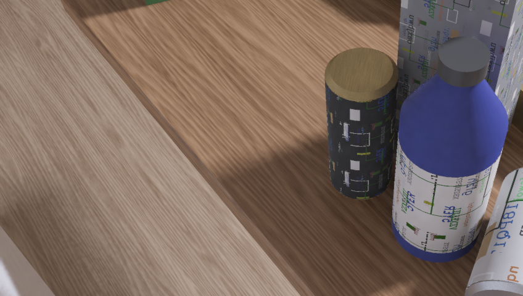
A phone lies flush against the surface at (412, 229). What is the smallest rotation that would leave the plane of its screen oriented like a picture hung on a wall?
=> roughly 0 degrees
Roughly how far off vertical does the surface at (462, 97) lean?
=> roughly 30 degrees
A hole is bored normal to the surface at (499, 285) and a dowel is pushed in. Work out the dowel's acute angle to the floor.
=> roughly 37 degrees
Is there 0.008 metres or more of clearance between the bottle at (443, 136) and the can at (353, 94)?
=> yes
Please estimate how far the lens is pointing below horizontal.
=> roughly 52 degrees
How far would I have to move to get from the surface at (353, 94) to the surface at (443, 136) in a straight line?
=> roughly 0.077 metres
